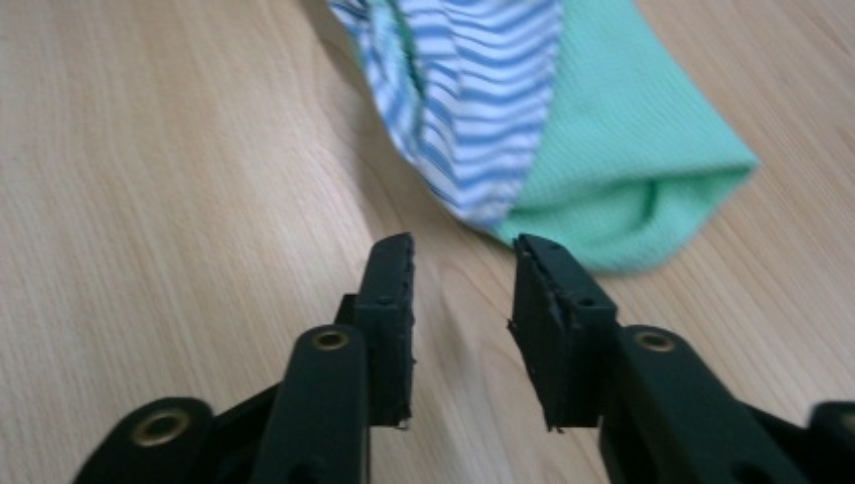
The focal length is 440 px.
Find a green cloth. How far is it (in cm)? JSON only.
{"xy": [642, 160], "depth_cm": 15.5}
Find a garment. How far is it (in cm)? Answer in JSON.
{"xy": [607, 168], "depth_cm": 15.2}
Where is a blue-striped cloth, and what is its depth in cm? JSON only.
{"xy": [454, 55], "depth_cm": 13.4}
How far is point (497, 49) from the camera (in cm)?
16.2
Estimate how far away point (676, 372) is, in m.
0.062
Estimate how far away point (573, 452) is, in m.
0.130
